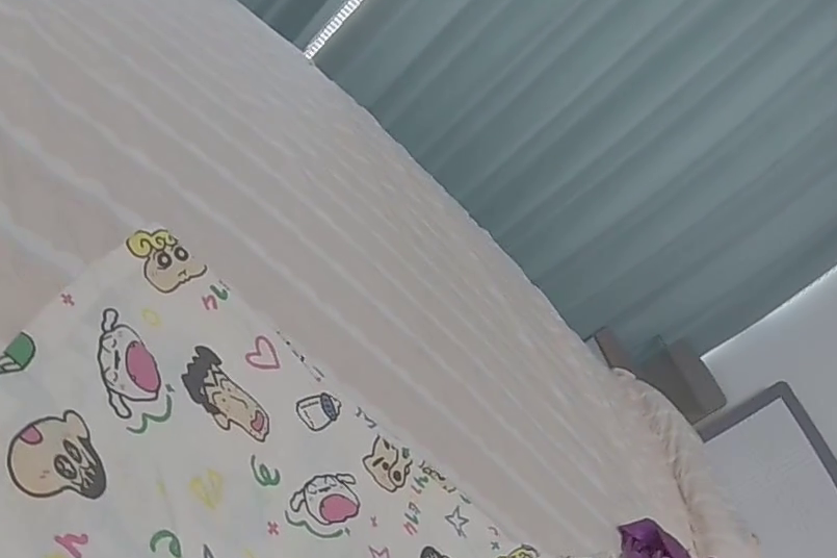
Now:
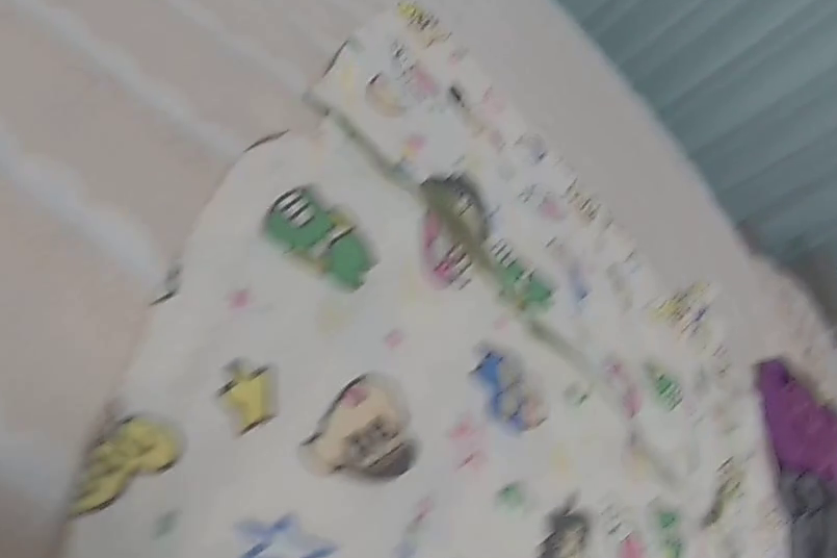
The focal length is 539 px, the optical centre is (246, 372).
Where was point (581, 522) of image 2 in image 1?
out of view
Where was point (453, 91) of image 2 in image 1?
[195, 365]
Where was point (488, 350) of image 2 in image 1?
out of view
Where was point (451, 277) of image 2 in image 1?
out of view
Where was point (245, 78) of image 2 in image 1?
out of view
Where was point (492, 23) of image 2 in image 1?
[297, 204]
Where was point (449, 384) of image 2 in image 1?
out of view
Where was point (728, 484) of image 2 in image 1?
out of view
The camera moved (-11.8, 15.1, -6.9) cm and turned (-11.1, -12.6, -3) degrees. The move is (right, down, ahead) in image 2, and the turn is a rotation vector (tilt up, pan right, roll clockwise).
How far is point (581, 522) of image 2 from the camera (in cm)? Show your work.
Match in image 1: out of view, so can't triangulate
Depth by eye ~ 23.1 cm
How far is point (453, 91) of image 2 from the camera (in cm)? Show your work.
Match in image 1: (195, 365)
Lens distortion: too large to triangulate
Depth by eye ~ 36.5 cm
